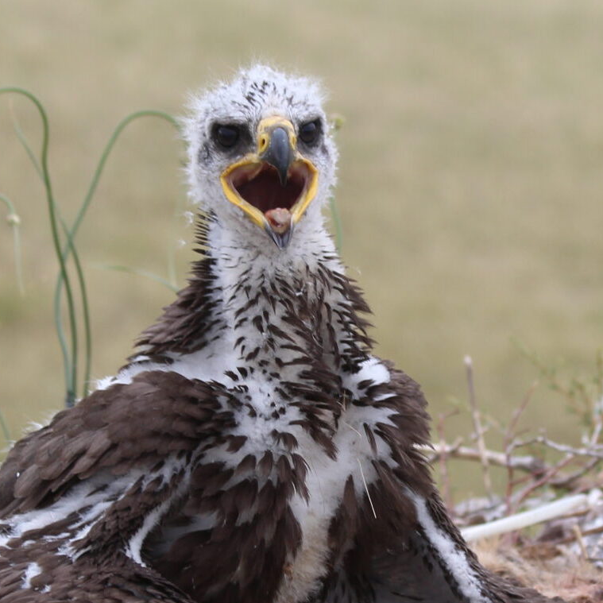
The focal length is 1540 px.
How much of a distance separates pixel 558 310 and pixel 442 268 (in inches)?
54.6

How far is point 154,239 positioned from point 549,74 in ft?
25.0

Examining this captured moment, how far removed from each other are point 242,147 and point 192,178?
17 centimetres

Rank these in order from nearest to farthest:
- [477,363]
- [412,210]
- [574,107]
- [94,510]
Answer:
[94,510], [477,363], [412,210], [574,107]

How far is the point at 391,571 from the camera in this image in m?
3.25

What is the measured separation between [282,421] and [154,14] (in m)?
17.0

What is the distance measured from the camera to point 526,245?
15.1m

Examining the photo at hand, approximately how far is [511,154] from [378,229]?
2811 mm

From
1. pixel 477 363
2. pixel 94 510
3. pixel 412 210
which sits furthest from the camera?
pixel 412 210

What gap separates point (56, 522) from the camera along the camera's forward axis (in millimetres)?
2947

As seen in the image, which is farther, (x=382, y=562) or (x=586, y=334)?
(x=586, y=334)

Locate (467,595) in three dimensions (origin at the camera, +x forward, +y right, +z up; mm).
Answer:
(3104, 337, -600)

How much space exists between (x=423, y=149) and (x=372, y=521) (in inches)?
564

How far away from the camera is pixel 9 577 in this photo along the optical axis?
285 centimetres

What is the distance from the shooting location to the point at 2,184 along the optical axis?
15.0m

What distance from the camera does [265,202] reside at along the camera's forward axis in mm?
3339

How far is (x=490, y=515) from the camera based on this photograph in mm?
4475

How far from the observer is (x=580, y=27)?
21.3 metres

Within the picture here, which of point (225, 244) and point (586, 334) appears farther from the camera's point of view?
point (586, 334)

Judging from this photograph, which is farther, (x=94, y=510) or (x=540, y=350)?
(x=540, y=350)

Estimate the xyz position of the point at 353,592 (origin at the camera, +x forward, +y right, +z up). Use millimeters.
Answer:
(3308, 110, -629)

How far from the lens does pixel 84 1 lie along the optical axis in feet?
65.0

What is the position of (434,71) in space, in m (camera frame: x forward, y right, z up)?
(19.25, 1.65, 2.85)
